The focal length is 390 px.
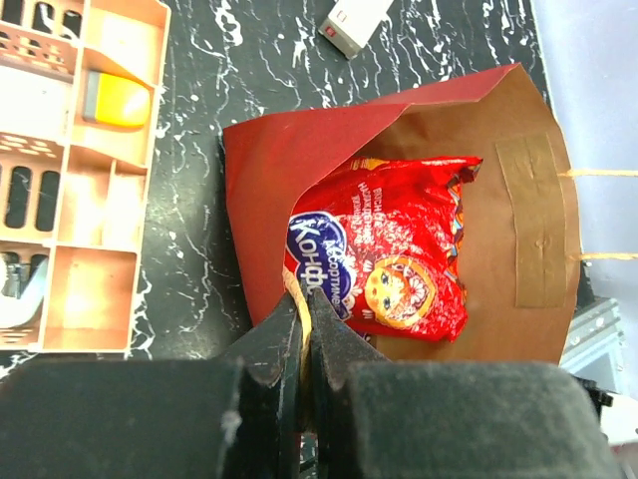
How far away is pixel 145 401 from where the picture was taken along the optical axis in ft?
0.101

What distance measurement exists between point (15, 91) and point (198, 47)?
18.3 centimetres

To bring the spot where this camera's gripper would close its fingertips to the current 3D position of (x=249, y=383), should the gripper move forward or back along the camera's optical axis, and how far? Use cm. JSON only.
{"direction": "back", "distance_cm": 10.9}

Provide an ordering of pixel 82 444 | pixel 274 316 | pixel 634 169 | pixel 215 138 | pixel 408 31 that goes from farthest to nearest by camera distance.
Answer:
1. pixel 634 169
2. pixel 408 31
3. pixel 215 138
4. pixel 274 316
5. pixel 82 444

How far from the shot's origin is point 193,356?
0.421m

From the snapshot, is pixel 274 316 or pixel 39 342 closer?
pixel 274 316

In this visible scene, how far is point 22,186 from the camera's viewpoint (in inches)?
14.15

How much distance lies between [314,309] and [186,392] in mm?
82

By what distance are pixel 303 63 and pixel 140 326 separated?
360 mm

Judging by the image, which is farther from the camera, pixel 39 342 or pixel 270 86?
pixel 270 86

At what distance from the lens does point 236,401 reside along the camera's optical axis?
39mm

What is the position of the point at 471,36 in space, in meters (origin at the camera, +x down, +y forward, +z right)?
(-0.317, 0.596, 0.246)

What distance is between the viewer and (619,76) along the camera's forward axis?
0.610 meters

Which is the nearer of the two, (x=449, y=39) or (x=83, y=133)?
(x=83, y=133)

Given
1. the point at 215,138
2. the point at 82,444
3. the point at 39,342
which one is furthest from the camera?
the point at 215,138

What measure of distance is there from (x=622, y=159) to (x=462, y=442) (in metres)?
0.800

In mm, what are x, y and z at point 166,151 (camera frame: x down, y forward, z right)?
(-97, 414, -154)

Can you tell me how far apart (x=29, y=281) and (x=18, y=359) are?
0.249 feet

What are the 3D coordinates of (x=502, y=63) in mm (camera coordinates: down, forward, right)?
(-288, 624, 309)

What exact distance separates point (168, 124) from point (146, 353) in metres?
0.243

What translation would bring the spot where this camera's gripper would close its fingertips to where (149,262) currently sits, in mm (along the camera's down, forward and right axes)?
(3, 256, -167)

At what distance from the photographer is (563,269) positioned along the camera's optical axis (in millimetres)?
289

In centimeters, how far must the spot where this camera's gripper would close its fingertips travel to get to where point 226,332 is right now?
31.2

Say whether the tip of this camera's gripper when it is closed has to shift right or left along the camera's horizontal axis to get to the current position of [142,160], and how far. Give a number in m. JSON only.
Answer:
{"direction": "left", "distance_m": 0.164}

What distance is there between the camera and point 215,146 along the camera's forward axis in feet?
1.429

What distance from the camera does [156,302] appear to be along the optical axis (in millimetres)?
407

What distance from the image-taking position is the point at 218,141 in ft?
1.434
